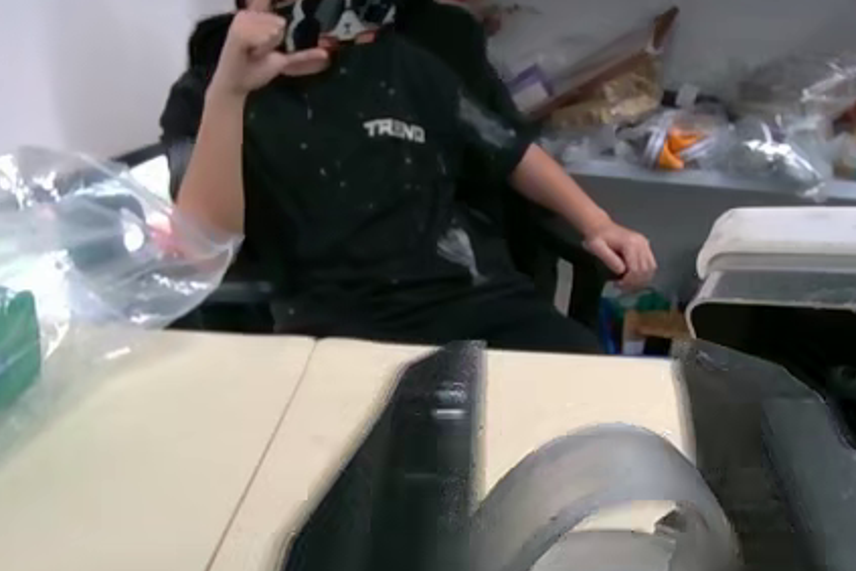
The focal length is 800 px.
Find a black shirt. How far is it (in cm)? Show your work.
Position in the image: (361, 152)
Endpoints: (374, 42), (398, 317)
Apparent size = sqrt((398 - 374)**2 + (317 - 42)**2) = 276 px
Real size ~ 35.8 cm
Depth = focal length * real size / apparent size = 800 * 35.8 / 276 = 103.8 cm
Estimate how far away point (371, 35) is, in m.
1.027
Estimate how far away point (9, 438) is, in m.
0.460
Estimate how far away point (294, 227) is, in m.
1.002
